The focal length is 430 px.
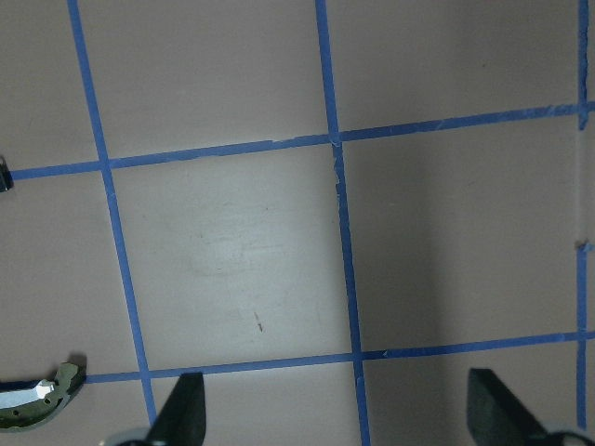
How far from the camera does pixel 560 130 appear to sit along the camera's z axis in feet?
1.383

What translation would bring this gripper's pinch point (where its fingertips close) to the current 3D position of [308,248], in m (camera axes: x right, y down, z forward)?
(-0.004, -0.032, 0.293)

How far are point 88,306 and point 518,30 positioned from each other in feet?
1.710

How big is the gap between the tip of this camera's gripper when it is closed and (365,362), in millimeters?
334

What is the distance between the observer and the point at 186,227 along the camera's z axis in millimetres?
454

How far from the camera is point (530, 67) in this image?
1.350 feet

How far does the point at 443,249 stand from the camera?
17.64 inches

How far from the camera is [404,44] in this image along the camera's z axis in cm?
41.2

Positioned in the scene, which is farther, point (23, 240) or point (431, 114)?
point (23, 240)

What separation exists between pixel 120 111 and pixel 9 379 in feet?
1.105

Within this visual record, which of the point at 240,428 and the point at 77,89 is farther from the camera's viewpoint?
the point at 240,428

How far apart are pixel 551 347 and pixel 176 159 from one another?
1.462 ft

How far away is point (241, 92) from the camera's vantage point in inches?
16.76

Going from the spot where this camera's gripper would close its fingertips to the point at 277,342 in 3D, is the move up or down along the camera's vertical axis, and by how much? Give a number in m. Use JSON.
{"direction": "down", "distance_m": 0.072}

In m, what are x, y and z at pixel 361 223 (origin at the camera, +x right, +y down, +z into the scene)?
(0.063, -0.001, 0.446)

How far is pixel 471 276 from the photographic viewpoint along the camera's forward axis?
0.453 m

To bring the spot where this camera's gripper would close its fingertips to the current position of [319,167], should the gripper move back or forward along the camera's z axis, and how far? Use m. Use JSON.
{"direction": "forward", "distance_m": 0.277}

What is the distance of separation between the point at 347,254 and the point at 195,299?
17.1cm

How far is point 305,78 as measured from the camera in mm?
421

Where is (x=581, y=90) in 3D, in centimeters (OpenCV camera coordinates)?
(27.1, -13.0, 41.4)

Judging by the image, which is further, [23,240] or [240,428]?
[240,428]

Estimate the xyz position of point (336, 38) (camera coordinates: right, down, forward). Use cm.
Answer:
(3.5, -17.9, 41.3)

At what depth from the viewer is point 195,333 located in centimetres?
47.6

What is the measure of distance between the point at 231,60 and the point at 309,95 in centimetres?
8.2

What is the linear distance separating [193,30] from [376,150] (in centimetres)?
21.3
